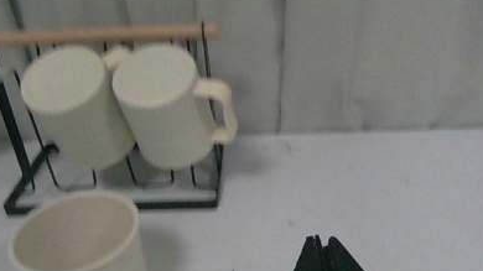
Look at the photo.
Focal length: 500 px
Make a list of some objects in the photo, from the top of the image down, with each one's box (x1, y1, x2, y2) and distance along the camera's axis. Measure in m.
1. white mug: [113, 43, 238, 170], 0.422 m
2. white mug: [21, 46, 135, 168], 0.422 m

